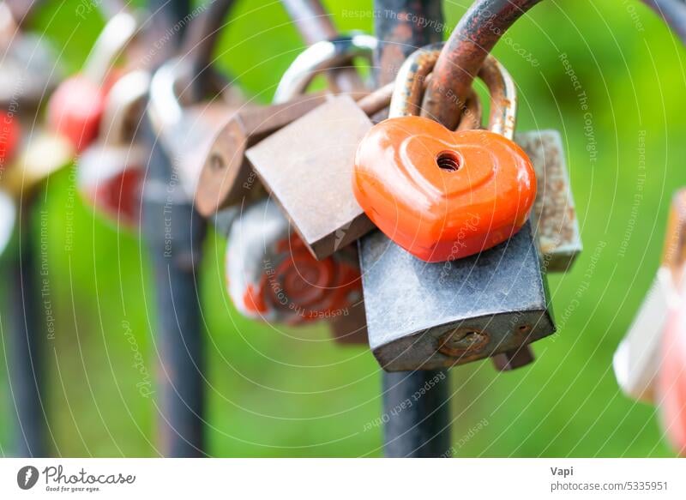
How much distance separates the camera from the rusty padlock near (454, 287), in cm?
38.6 centimetres from the camera.

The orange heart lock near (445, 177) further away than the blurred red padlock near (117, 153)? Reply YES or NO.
NO

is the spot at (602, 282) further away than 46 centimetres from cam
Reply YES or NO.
YES

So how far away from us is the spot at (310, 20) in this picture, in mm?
491 millimetres.

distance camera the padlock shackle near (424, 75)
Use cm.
It's 40.5 centimetres away.

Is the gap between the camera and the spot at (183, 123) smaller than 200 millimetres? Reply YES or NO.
NO

